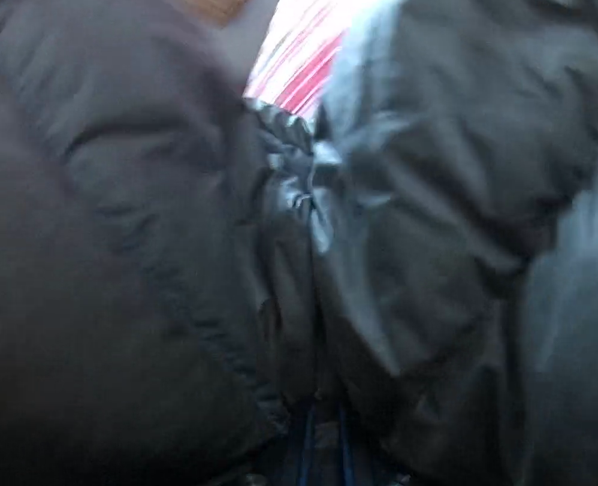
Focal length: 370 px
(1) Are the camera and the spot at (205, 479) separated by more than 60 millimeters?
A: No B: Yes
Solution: B
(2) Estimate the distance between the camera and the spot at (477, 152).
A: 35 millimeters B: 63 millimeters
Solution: B
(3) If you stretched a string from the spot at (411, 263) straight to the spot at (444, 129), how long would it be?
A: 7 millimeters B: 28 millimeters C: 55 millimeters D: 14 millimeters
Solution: B
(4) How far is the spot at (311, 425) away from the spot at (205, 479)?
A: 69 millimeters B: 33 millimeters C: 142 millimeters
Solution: B
